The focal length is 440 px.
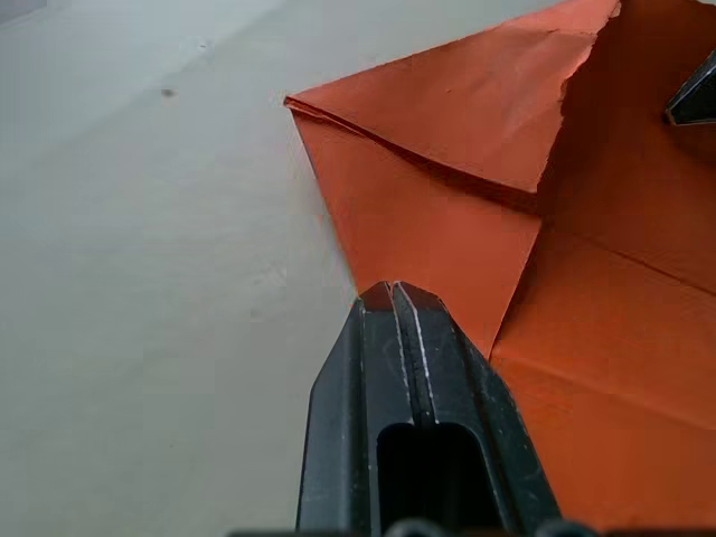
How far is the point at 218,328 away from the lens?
101mm

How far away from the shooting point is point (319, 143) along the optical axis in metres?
0.13

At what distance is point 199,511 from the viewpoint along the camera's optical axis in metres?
0.08

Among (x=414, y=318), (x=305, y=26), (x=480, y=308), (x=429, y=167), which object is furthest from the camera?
(x=305, y=26)

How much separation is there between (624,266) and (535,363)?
42 mm

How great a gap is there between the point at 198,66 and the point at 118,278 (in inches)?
3.22

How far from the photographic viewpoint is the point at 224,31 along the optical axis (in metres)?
0.16

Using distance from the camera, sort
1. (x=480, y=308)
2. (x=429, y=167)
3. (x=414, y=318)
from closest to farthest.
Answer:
1. (x=414, y=318)
2. (x=480, y=308)
3. (x=429, y=167)

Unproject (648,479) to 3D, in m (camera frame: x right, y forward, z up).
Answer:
(0.057, 0.086, -0.042)

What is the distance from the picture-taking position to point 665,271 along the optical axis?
0.12m

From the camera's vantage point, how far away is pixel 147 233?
112 millimetres

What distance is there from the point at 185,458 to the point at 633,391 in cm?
9.5

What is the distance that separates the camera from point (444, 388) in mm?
60

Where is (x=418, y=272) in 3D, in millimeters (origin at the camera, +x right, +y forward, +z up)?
(15, 109, -2)

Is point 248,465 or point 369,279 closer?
point 248,465

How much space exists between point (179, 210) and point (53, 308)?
0.121ft

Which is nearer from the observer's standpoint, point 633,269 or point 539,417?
point 539,417

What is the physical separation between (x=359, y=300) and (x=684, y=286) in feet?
0.29

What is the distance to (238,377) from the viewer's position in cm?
9.6

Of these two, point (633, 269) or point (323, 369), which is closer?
point (323, 369)

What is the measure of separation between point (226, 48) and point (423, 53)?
0.07m

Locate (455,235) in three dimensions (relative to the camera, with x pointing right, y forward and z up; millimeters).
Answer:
(25, 115, 8)

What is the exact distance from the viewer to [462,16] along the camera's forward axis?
176 millimetres
